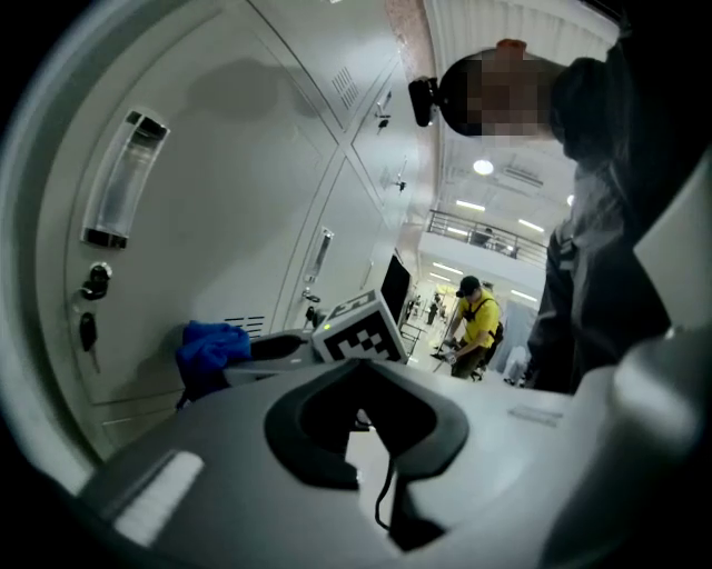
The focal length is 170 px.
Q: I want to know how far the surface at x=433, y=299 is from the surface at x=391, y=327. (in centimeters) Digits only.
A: 440
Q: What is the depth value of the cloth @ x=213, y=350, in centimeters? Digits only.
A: 12
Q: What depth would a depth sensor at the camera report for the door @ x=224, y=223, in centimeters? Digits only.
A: 15
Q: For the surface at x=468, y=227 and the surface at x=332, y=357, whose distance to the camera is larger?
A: surface at x=468, y=227
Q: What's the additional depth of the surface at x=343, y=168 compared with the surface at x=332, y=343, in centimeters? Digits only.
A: 16
